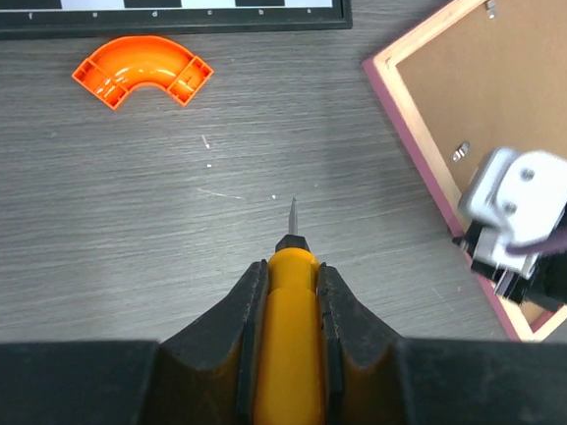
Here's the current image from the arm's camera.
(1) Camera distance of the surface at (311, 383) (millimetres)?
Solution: about 84 millimetres
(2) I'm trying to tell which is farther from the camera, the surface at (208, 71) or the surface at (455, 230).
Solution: the surface at (455, 230)
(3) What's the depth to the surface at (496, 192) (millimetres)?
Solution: about 217 millimetres
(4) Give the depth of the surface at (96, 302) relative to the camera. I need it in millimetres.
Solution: about 314 millimetres
